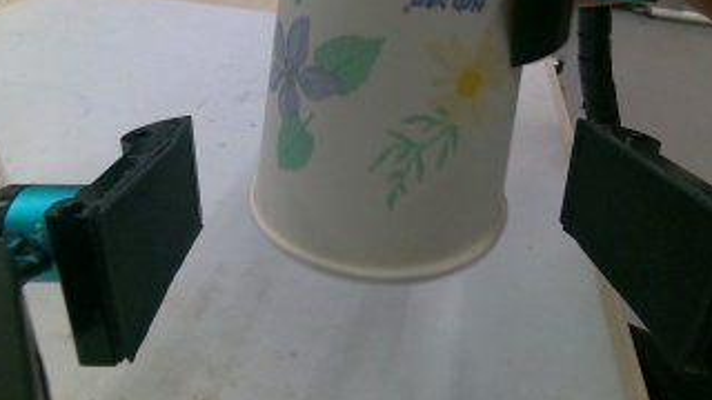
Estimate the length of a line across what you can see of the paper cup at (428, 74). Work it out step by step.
True span ≈ 5.2 cm
Endpoints: (272, 54), (517, 86)
Apparent span = sqrt((517 - 272)^2 + (86 - 54)^2) = 247 px
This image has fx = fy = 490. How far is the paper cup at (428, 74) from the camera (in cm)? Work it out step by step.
Distance = focal length * true span / apparent span = 490 * 5.2 / 247 = 10.3 cm
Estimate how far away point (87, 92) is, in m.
0.34
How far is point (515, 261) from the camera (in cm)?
22.6
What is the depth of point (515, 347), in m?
0.19
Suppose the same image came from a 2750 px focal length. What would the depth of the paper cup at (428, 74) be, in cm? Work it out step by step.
Distance = focal length * true span / apparent span = 2750 * 5.2 / 247 = 57.9 cm
